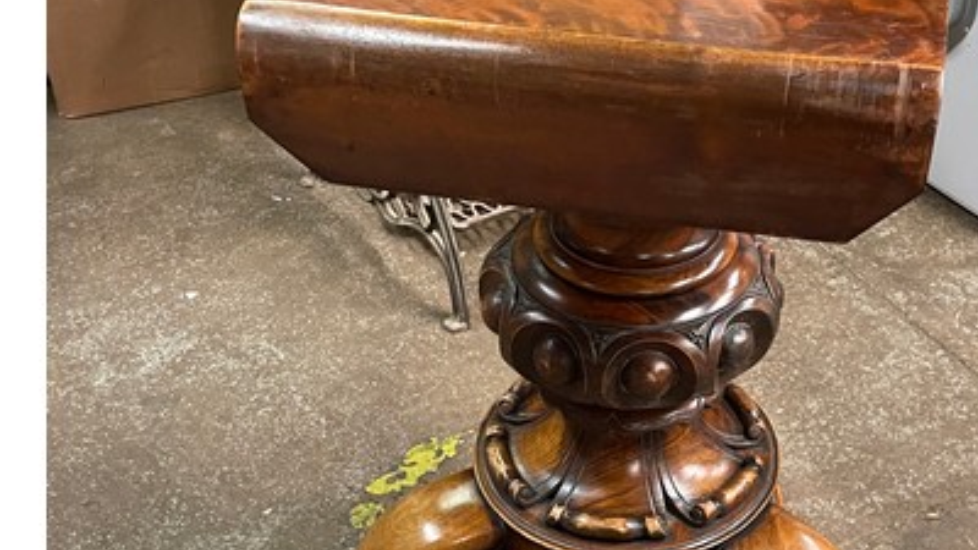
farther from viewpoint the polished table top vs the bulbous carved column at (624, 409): The bulbous carved column
